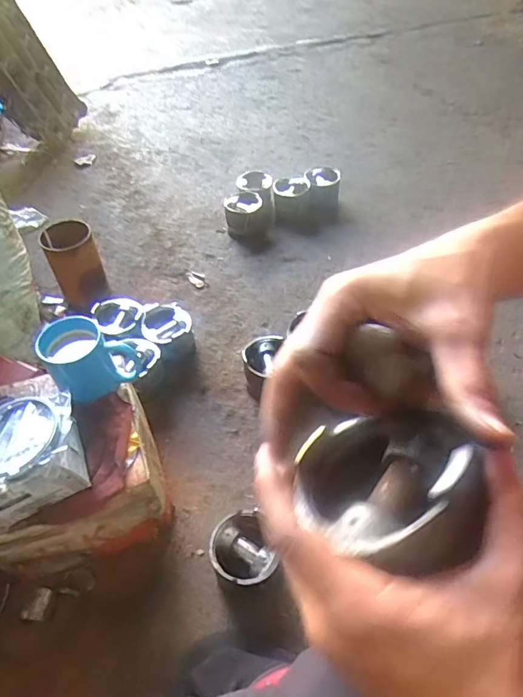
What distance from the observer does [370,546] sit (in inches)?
8.01

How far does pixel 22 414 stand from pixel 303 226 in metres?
0.828

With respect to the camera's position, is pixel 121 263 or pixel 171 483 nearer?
pixel 171 483

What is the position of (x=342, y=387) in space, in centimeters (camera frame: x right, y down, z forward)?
(4.0, 1.9, 22.9)

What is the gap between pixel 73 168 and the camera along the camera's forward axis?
1.414 m

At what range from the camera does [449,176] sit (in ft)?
4.427

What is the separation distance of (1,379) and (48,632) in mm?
423

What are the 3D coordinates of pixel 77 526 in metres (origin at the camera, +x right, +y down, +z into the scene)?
(-0.227, 0.219, 0.578)

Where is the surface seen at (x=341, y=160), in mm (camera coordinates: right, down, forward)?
(253, -591, 1476)

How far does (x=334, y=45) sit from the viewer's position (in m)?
2.148

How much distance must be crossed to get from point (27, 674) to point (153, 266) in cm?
80.7

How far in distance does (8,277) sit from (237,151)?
0.871 meters

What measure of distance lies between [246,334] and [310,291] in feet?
0.616

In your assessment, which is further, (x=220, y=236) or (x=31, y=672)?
(x=220, y=236)

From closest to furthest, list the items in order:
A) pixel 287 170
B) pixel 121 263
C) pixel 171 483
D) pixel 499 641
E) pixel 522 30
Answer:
pixel 499 641 < pixel 171 483 < pixel 121 263 < pixel 287 170 < pixel 522 30

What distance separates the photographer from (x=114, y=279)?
1.085 meters

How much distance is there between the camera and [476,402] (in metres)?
0.199

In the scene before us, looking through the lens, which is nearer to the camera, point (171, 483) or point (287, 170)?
point (171, 483)

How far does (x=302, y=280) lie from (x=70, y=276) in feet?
1.626

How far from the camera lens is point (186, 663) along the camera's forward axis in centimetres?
58.3

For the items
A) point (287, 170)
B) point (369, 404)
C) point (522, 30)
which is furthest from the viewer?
point (522, 30)

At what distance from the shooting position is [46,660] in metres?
0.587

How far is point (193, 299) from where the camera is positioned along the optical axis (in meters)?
1.040
